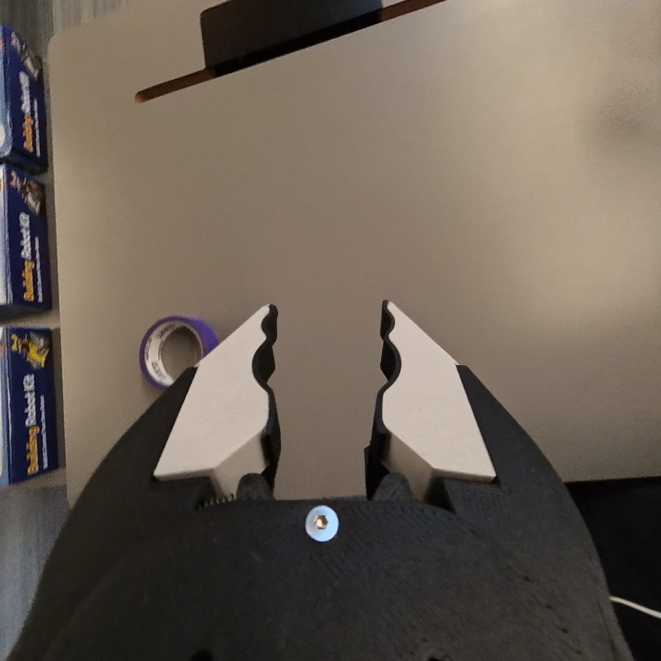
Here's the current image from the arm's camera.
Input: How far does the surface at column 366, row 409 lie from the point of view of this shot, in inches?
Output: about 12.5 inches
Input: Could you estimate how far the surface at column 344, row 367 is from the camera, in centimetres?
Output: about 32.7 centimetres
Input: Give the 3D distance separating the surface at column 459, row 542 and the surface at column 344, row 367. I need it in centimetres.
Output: about 27.9 centimetres
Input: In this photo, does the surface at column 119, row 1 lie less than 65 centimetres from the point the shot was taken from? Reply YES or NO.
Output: NO
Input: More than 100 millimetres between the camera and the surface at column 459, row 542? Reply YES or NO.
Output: NO
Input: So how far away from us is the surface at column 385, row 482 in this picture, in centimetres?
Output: about 6.0 centimetres
